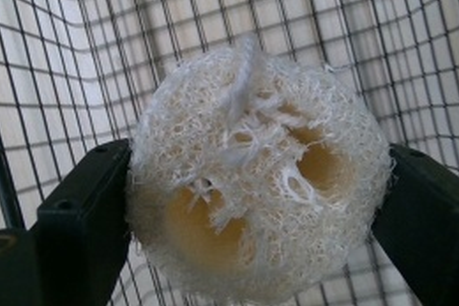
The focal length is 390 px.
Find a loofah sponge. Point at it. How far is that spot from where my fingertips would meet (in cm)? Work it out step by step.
Where the fingertips would meet: at (245, 158), depth ~ 11.2 cm
Loofah sponge: at (260, 165), depth ~ 7.1 cm
Ahead = object depth - fingertip depth = 7.1 - 11.2 = -4.1 cm
Right of the fingertips ~ 0.0 cm
Down from the fingertips ~ -0.1 cm
Total distance = sqrt(ahead**2 + right**2 + down**2) = sqrt((-4.1)**2 + 0.0**2 + (-0.1)**2) = 4.1 cm
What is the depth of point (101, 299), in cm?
7.3
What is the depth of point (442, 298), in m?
0.069
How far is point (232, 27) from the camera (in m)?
0.176
